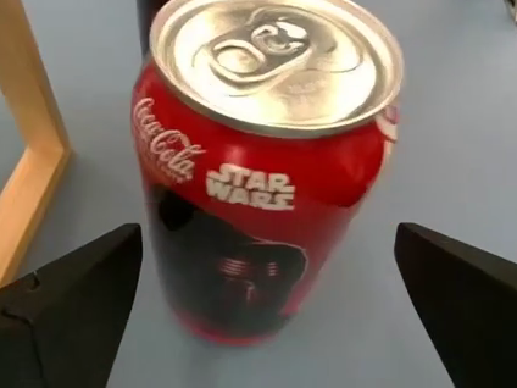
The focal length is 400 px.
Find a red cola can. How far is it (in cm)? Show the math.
Location: (268, 84)
Edges: (131, 125), (366, 192)
Apparent span = sqrt((366 - 131)^2 + (192 - 125)^2) = 244 px
Real span: about 5.7 cm
Depth = focal length * real span / apparent span = 400 * 5.7 / 244 = 9.3 cm
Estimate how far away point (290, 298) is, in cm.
12.6
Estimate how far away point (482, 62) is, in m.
0.311
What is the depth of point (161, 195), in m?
0.098
